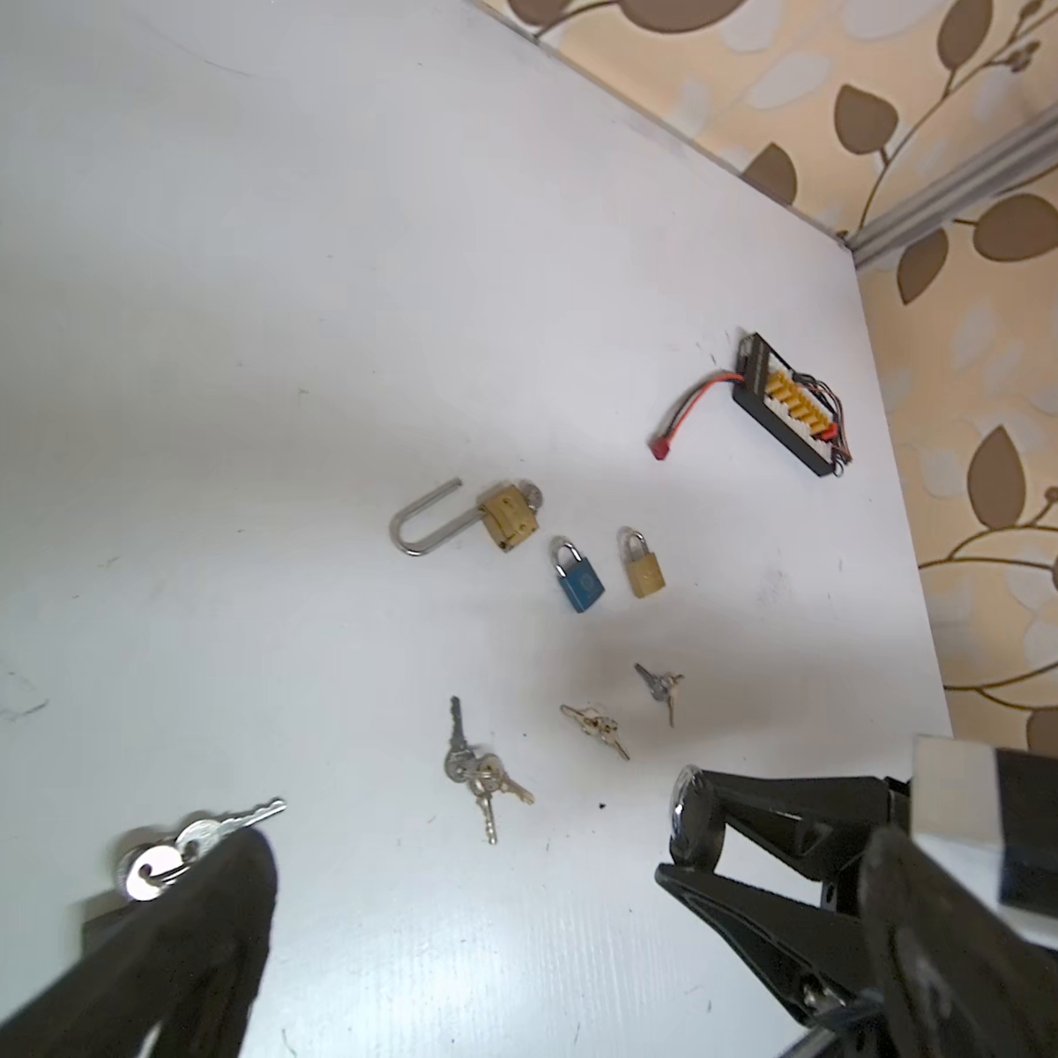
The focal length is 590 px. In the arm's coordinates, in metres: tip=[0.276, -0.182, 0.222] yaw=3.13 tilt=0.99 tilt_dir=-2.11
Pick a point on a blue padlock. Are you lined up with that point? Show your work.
Blue padlock: at (582, 585)
Spot straight below the gripper: (260, 799)
Gap right in the image ≈ 0.162 m
Gap up in the image ≈ 0.109 m
Image right, in the arm's axes = (cos(yaw), sin(yaw)) = (cos(3.13), sin(3.13)) = (-1.000, 0.012)
Image up, in the arm's axes = (-sin(yaw), cos(yaw)) = (-0.012, -1.000)
Move = gap right * image right + gap up * image up = 0.162 * (-1.000, 0.012) + 0.109 * (-0.012, -1.000) = (-0.163, -0.107) m
Target = tip + move = (0.276, -0.182) + (-0.163, -0.107) = (0.113, -0.289) m
Length of the move = sqrt((-0.163)^2 + (-0.107)^2) = 0.195 m
Lined up (within 0.02 m)? 0.195 >= 0.02, so no
